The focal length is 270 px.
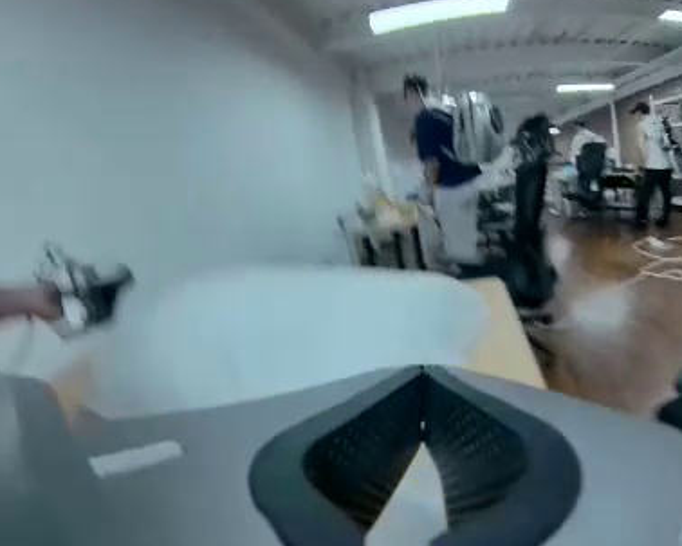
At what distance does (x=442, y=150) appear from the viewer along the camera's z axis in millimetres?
1485

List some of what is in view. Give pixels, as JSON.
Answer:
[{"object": "cloth", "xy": [293, 328]}]

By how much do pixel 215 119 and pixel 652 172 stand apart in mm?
4447

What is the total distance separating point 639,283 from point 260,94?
338.0 cm

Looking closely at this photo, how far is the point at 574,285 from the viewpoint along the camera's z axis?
1599mm

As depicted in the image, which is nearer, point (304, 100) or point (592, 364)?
point (592, 364)

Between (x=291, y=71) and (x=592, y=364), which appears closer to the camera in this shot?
(x=592, y=364)

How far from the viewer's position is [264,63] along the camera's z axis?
1979mm

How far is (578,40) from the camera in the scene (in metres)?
2.15

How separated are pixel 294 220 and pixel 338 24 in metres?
2.33

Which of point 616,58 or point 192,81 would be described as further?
point 616,58

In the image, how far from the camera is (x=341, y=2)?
6.677 ft

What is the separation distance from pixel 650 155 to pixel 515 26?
2.52 meters

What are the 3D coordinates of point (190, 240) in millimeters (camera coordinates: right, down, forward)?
(-862, -163, 1532)

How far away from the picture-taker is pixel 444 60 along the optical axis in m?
3.24

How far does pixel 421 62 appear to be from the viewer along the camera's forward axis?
133.54 inches

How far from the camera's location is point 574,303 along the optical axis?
55.48 inches

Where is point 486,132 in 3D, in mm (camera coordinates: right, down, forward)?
(841, -850, 1323)
